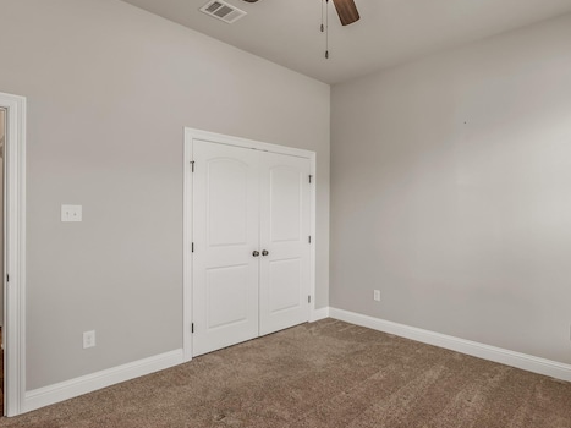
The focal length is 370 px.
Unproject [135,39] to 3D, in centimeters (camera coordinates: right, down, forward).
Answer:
(-119, -141, 316)

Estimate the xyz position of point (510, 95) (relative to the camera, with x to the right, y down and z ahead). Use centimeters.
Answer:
(200, -105, 310)

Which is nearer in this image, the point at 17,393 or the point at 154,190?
the point at 17,393

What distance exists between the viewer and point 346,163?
4520 millimetres

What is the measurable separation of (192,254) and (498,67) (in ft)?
10.7

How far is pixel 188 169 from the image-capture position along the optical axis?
347cm

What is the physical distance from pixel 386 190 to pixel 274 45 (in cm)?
190

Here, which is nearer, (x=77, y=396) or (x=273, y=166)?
(x=77, y=396)

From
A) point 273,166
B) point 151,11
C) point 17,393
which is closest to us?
point 17,393

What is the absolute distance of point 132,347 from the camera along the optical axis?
3146 mm

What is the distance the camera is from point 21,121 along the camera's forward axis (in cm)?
266

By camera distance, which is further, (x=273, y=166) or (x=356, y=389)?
(x=273, y=166)

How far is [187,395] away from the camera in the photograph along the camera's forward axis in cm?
281

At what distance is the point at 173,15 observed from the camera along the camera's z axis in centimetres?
325

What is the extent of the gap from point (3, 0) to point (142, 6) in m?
0.90

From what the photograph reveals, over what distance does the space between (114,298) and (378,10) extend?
3.10 metres

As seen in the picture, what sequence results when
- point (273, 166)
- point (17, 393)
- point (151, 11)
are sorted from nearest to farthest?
point (17, 393)
point (151, 11)
point (273, 166)

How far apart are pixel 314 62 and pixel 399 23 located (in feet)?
3.73

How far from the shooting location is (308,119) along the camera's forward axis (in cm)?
450

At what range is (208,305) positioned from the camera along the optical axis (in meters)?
3.61

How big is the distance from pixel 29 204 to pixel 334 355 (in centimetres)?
268

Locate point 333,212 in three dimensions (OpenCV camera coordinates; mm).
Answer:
(626, -21, 4706)

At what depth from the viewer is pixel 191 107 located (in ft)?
11.4
